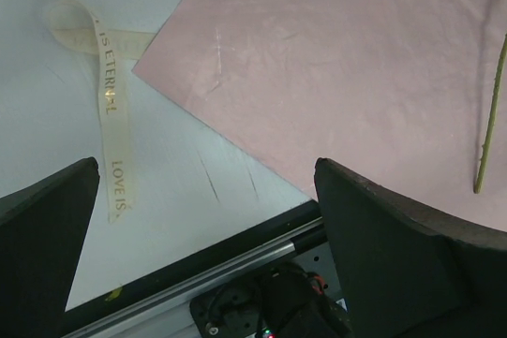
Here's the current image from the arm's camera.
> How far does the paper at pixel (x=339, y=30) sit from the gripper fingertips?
27.5 cm
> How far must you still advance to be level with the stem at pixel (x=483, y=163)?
15.7 cm
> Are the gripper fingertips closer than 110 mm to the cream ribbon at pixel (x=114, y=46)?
no
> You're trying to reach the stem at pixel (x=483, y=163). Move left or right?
right
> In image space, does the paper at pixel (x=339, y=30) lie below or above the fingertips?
above
